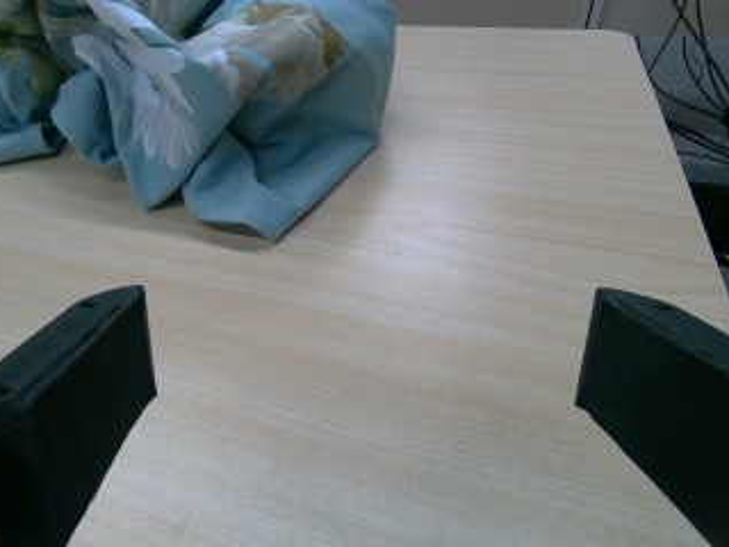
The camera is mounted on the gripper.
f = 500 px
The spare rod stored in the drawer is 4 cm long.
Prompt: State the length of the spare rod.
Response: 4 cm

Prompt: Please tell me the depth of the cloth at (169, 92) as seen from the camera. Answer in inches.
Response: 8.4 inches.

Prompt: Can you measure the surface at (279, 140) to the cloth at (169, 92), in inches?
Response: 2.6 inches.

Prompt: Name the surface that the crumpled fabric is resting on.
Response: A light wooden table

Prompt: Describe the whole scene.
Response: A crumpled blue cloth with a floral pattern lies on a light wood-grain table, toward the upper left. Two black gripper fingers reach in from the left and right edges, with nothing between them. Some dark cables are visible beyond the table at the upper right.

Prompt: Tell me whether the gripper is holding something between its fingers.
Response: No, there is nothing between the gripper's fingers.

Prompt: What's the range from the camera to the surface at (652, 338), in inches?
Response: 3.2 inches.

